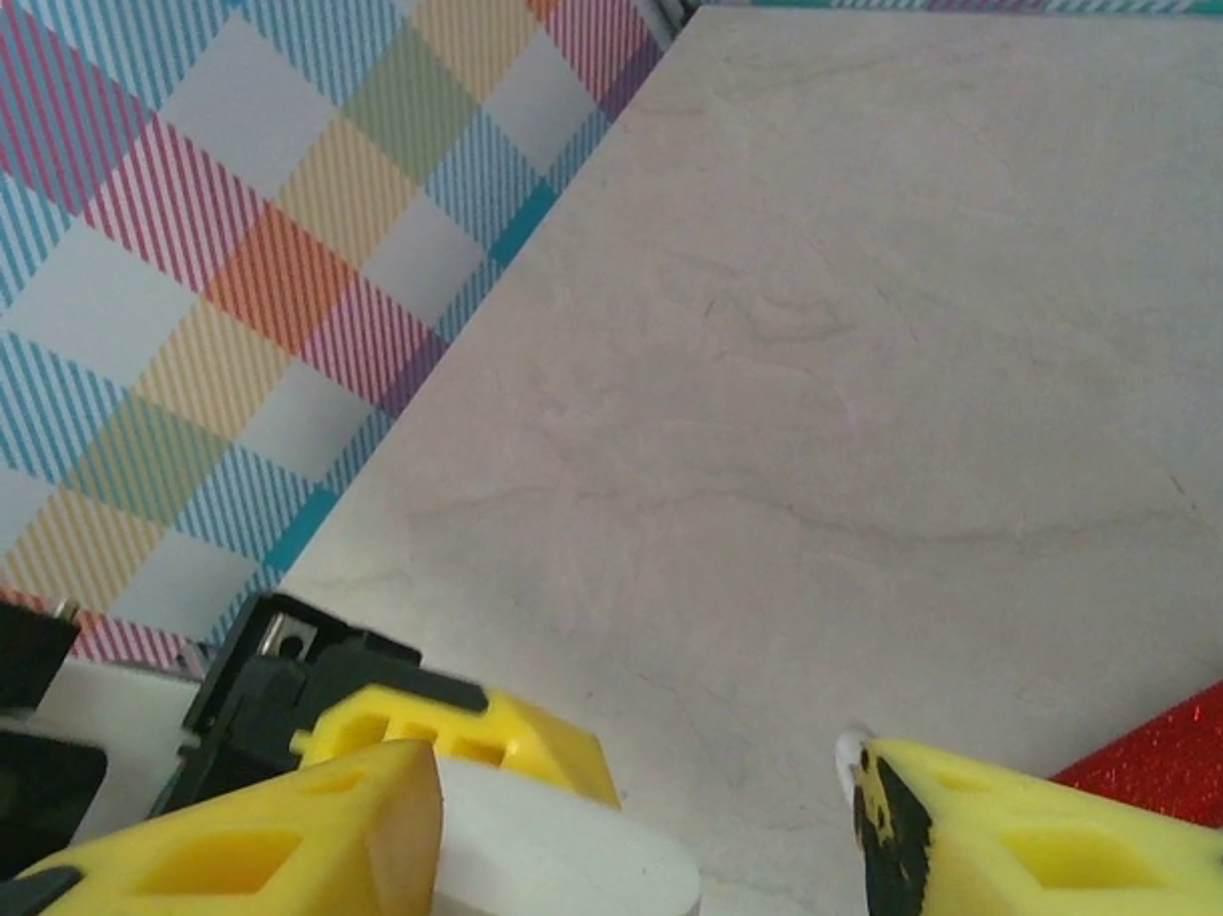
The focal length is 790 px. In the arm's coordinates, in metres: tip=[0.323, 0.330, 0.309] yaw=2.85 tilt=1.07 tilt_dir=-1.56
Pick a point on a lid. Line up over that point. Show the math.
Lid: pixel (553, 884)
Where the gripper would land: (994, 894)
Error right in the image ≈ -0.011 m
Error up in the image ≈ -0.011 m
Image right, in the arm's axes = (cos(yaw), sin(yaw)) = (cos(2.85), sin(2.85)) = (-0.958, 0.287)
Image up, in the arm's axes = (-sin(yaw), cos(yaw)) = (-0.287, -0.958)
Move = error right × image right + error up × image up = -0.011 × (-0.958, 0.287) + (-0.011) × (-0.287, -0.958) = (0.014, 0.007) m
New position = tip + move = (0.323, 0.330) + (0.014, 0.007) = (0.337, 0.337) m
Length of the move = √(0.014² + 0.007²) = 0.016 m
Lined up already (within 0.02 m)? 0.016 < 0.02, so yes
